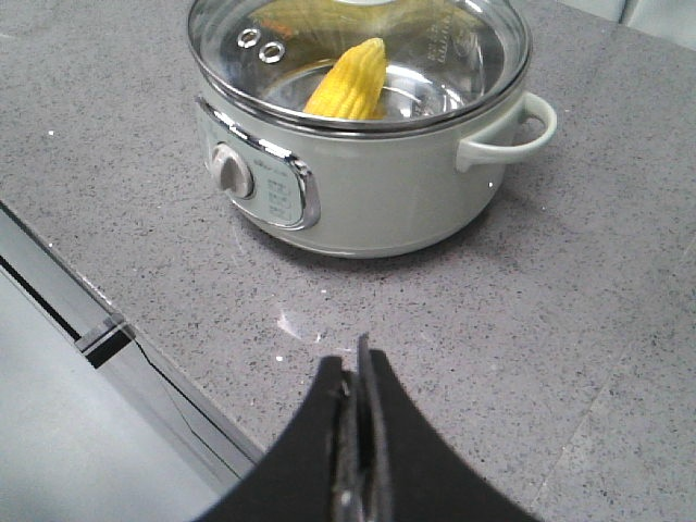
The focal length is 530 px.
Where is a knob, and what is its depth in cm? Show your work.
Position in the image: (231, 173)
Edge pixels: (215, 148), (244, 197)
Size in the image = √((244 − 215)² + (197 − 148)²) = 57 px
Actual size ≈ 3.7 cm
Distance from the camera = focal length × actual size / size in the image = 530 × 3.7 / 57 = 34.4 cm
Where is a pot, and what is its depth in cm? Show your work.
Position in the image: (385, 185)
Edge pixels: (199, 128), (555, 128)
Size in the image = 555 − 199 = 356 px
Actual size ≈ 23.8 cm
Distance from the camera = focal length × actual size / size in the image = 530 × 23.8 / 356 = 35.4 cm
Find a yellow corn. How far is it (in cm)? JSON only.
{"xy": [346, 92], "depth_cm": 40.9}
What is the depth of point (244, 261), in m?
0.42
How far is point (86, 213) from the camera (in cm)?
45.6
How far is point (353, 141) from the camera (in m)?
0.31
